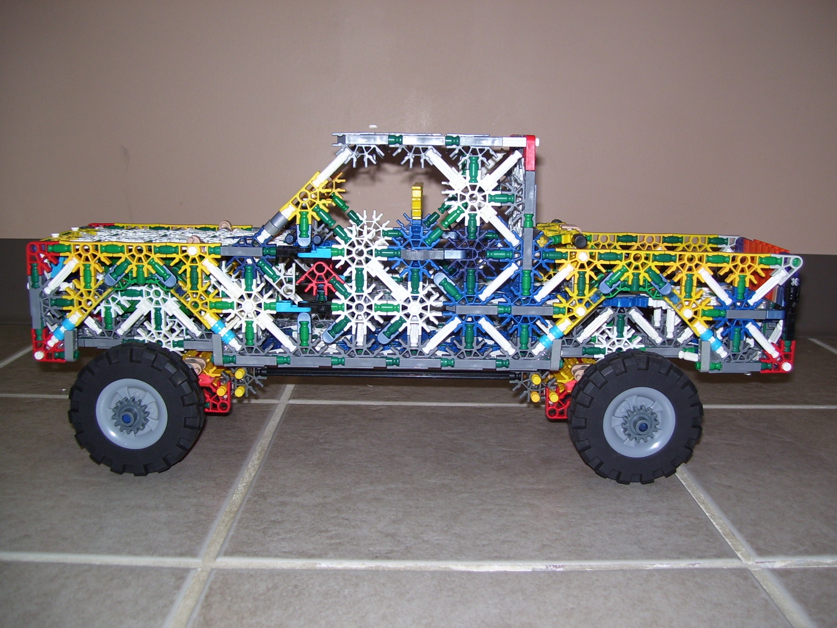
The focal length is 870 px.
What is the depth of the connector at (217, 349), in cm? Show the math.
Edge pixels: (216, 333), (218, 366)
Actual size ≈ 2.2 cm
Size in pixels = √((218 - 216)² + (366 - 333)²) = 33 px
Depth = focal length · actual size / size in pixels = 870 · 2.2 / 33 = 58.0 cm
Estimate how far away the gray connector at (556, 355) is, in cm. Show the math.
Edge pixels: (556, 339), (554, 371)
Actual size ≈ 2.2 cm
Size in pixels = √((556 - 554)² + (371 - 339)²) = 32 px
Depth = focal length · actual size / size in pixels = 870 · 2.2 / 32 = 59.8 cm
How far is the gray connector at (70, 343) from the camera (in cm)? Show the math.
Edge pixels: (68, 330), (72, 362)
Actual size ≈ 2.2 cm
Size in pixels = √((72 - 68)² + (362 - 330)²) = 32 px
Depth = focal length · actual size / size in pixels = 870 · 2.2 / 32 = 59.8 cm
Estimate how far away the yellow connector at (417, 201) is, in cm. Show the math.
Edge pixels: (417, 182), (416, 219)
Actual size ≈ 2.7 cm
Size in pixels = √((417 - 416)² + (219 - 182)²) = 37 px
Depth = focal length · actual size / size in pixels = 870 · 2.7 / 37 = 63.5 cm
